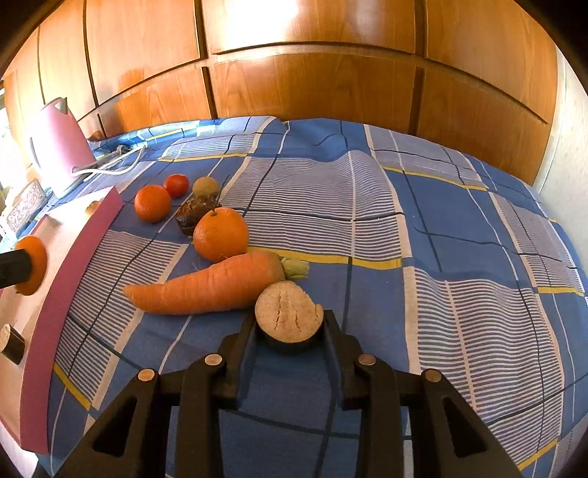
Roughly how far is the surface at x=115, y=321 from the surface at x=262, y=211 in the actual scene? Roughly 151 mm in a straight line.
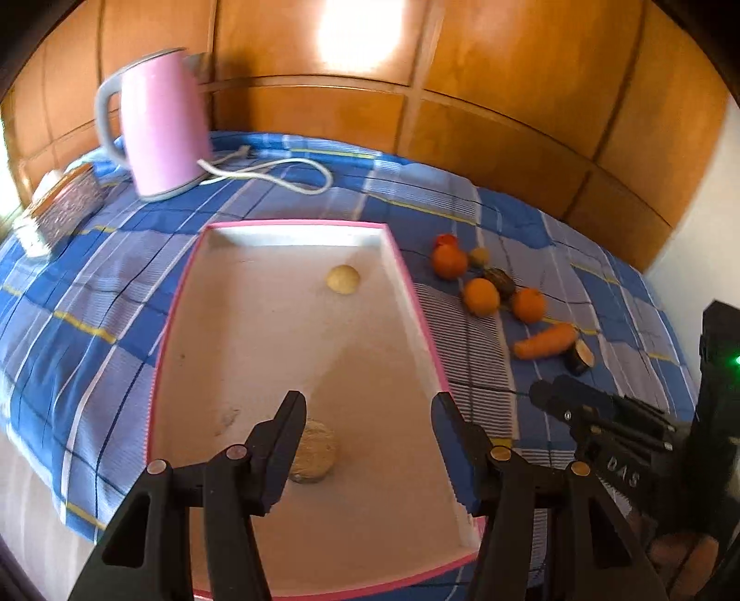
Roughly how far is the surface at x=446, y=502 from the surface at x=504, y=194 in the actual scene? Roughly 511 mm in a straight line.
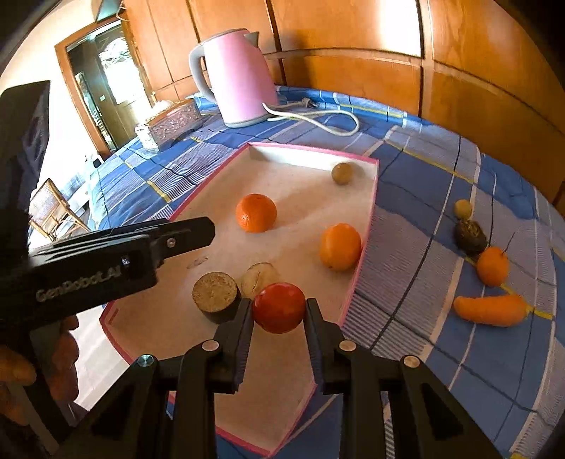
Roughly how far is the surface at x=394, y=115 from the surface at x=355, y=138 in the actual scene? Roughly 164 mm in a straight line.
